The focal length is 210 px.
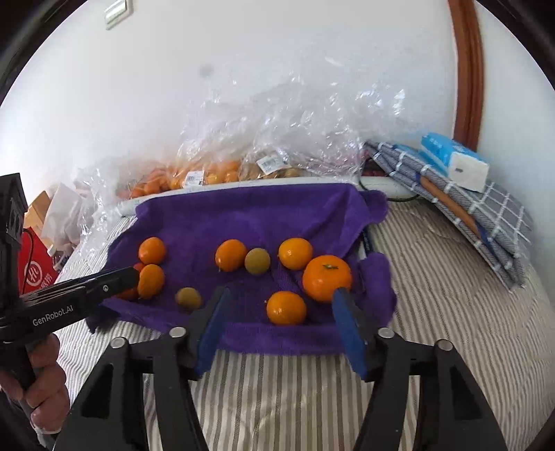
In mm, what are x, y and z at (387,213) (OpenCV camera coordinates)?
(141, -28, 256)

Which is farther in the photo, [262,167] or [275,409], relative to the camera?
[262,167]

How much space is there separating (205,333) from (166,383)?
2.9 centimetres

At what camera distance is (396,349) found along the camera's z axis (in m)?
0.064

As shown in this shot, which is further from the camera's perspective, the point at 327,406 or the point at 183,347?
the point at 327,406

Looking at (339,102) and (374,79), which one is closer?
(339,102)

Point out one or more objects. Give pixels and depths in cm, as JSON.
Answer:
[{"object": "purple towel", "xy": [243, 214], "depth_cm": 30.2}]

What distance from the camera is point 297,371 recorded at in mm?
150

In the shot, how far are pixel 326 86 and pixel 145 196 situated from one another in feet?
1.295

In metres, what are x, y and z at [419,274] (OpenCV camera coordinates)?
(0.154, 0.043, 0.199)

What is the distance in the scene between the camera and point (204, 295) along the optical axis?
21.2 cm

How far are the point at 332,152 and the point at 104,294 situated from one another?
13.01 inches

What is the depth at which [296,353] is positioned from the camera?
155 mm

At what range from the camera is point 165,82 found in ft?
1.096

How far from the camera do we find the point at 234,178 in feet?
1.212

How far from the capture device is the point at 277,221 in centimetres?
27.9

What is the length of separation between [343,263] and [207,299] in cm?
13.9

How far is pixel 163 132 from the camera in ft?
1.339
